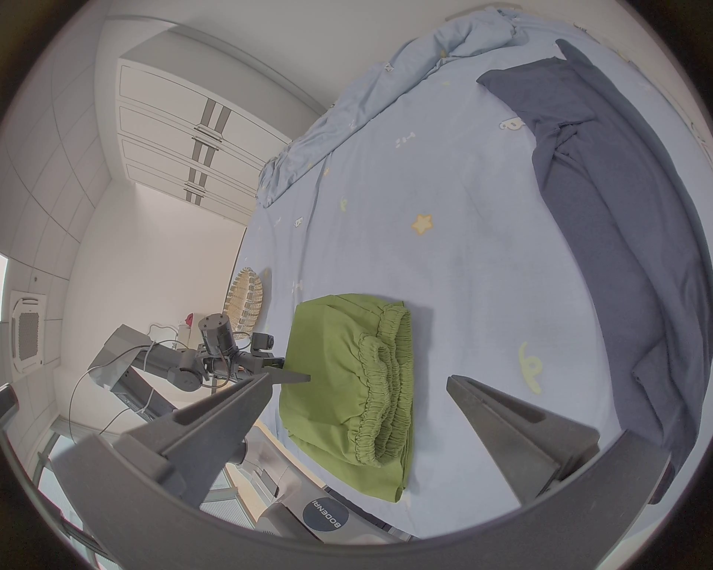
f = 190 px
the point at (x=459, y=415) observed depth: 16.9 cm.
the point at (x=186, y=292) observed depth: 218.0 cm.
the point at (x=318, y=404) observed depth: 24.3 cm.
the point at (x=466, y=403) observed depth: 6.8 cm.
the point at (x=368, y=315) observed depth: 25.5 cm.
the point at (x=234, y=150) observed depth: 112.4 cm.
